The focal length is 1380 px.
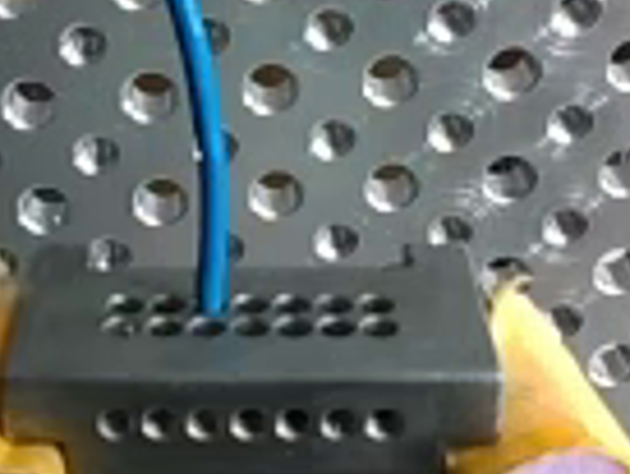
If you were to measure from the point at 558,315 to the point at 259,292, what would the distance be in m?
0.147

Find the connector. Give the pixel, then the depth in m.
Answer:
(250, 361), 0.115 m

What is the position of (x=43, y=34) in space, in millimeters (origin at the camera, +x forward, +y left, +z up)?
(219, 44, 33)

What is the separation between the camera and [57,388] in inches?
4.51

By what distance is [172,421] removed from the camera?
0.382 ft

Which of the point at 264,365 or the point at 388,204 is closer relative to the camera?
the point at 264,365

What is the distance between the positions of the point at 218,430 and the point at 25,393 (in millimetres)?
16

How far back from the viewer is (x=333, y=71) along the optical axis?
0.227 m

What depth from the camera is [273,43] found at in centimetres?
22.3

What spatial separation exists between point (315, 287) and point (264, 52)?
10.7cm

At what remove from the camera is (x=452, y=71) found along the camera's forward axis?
229mm

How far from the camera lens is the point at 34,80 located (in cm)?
22.3

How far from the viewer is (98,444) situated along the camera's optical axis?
4.64 inches

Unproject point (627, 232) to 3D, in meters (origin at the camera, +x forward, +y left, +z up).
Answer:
(0.247, -0.054, 0.001)

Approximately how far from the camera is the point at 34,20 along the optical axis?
8.58 inches

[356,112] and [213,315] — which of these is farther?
[356,112]
